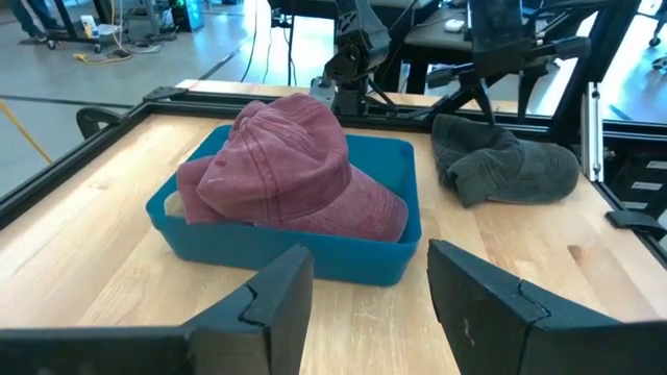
Looking at this image, which object is closer to the gripper's fingertips: the grey hat at (x=501, y=168) or the maroon hat at (x=283, y=181)? -> The maroon hat
To get to the grey hat at (x=501, y=168) in this view, which way must the blue bin at (x=357, y=260) slide, left or right? -> Right
Is 7 centimeters of forward travel too little to carry the fingertips to the point where they line up with the blue bin at (x=357, y=260)? Reply YES or NO. -> YES
Which vertical direction in the image is the maroon hat at (x=283, y=181) from the blue bin at (x=357, y=260)? Answer up or down. -> Up
